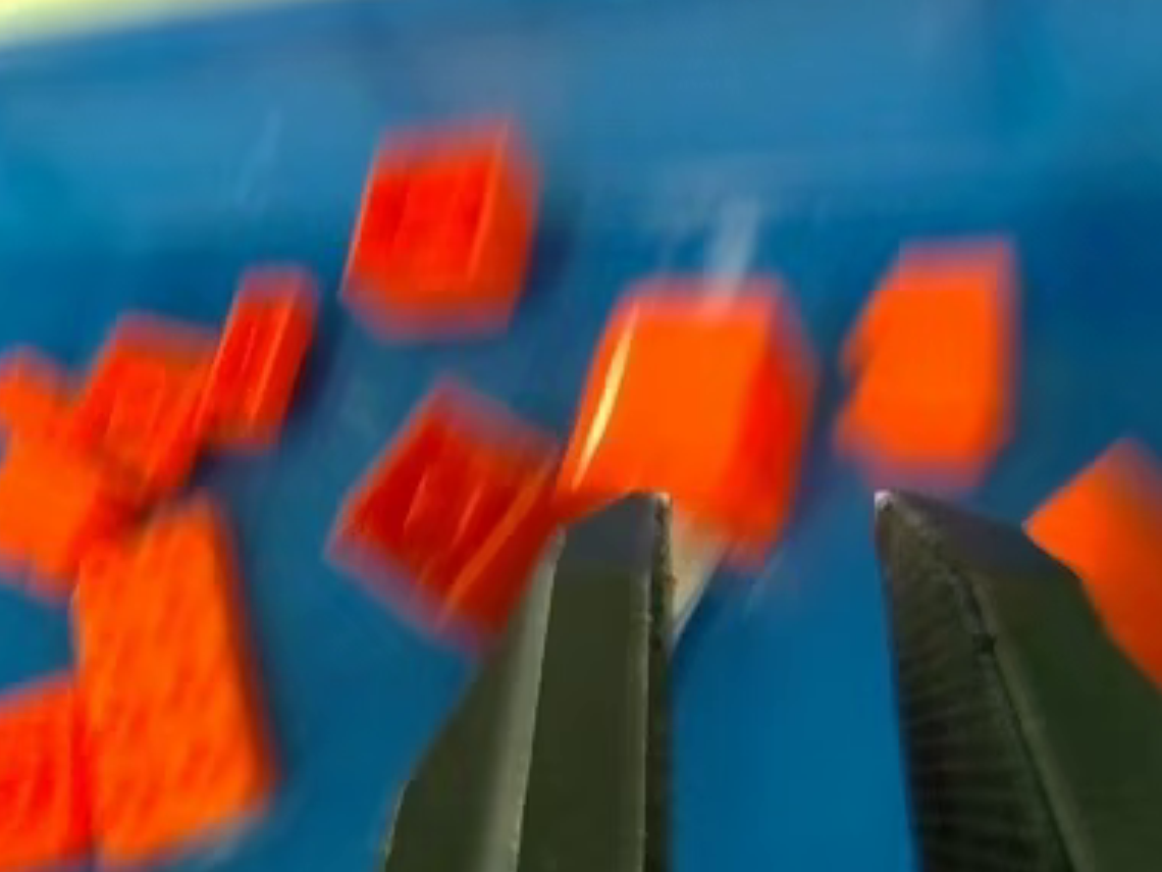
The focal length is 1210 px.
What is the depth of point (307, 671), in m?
0.208
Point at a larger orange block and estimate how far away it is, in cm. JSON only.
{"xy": [698, 399], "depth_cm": 18.1}
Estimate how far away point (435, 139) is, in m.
0.236
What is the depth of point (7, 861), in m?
0.208
